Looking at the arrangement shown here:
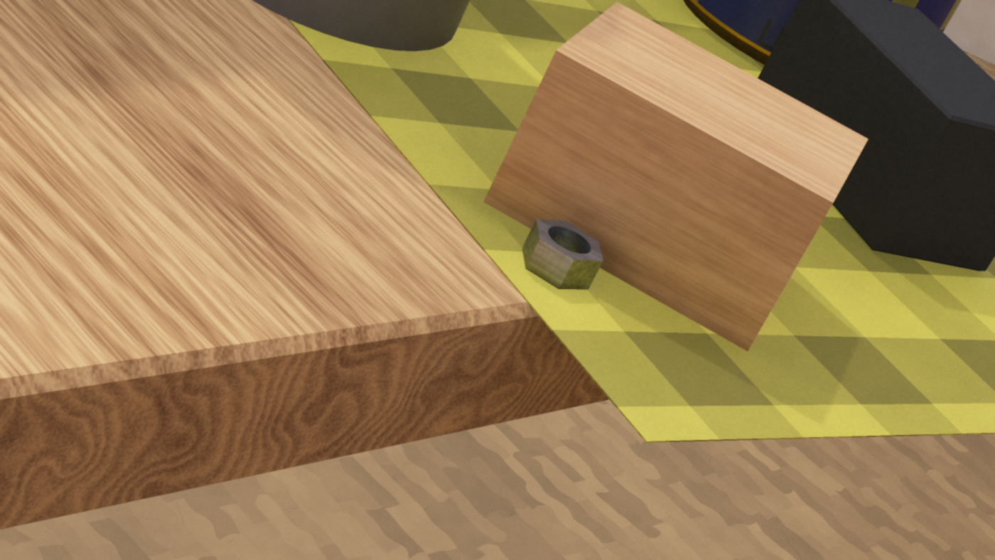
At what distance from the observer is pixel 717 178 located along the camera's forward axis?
1.191 ft

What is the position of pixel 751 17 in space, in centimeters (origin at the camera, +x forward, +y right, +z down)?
(51.6, 6.6, -6.8)

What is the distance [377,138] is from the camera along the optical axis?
1.262 ft

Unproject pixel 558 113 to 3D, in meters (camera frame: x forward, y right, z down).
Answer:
(0.369, 0.011, -0.031)

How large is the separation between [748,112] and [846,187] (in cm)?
8.0

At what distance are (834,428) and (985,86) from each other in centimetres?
13.0

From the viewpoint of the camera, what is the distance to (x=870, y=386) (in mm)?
382

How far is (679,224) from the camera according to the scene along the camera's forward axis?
1.209 feet

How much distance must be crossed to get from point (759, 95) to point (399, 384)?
10.2 cm

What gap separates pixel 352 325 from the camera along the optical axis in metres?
0.321

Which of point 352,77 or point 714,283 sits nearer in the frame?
point 714,283

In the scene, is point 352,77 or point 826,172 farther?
point 352,77

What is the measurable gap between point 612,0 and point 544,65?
0.222ft

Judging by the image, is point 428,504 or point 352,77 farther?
point 428,504

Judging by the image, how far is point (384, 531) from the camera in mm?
1906

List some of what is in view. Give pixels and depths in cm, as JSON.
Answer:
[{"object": "nut", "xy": [562, 254], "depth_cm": 35.9}, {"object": "box", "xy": [905, 121], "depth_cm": 43.8}]

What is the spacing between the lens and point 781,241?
36.3 centimetres

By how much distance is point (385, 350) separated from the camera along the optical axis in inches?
12.88
